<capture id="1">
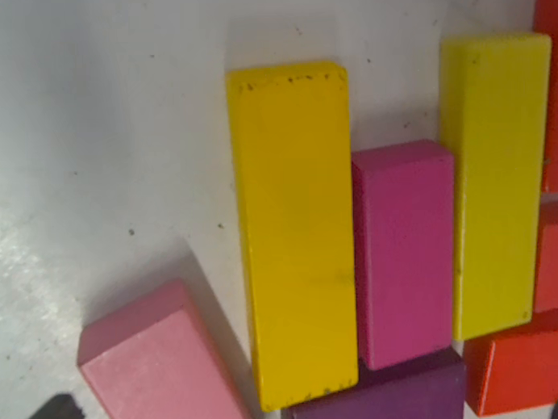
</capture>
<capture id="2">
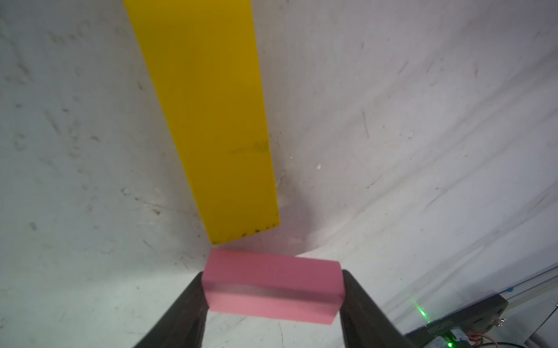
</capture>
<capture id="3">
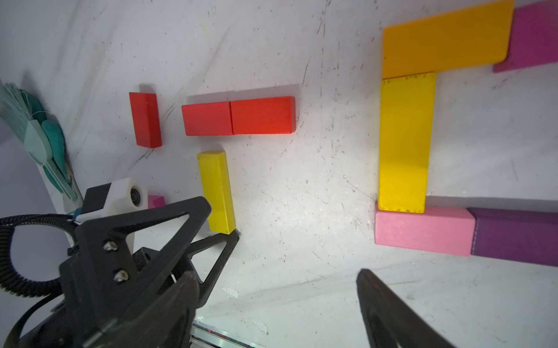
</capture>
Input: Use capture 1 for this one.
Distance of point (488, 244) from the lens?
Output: 16.4 cm
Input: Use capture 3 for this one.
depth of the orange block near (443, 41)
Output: 11.5 cm
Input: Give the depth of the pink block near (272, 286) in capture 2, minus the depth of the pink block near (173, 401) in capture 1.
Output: -7.2 cm
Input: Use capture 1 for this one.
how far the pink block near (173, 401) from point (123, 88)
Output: 7.8 cm
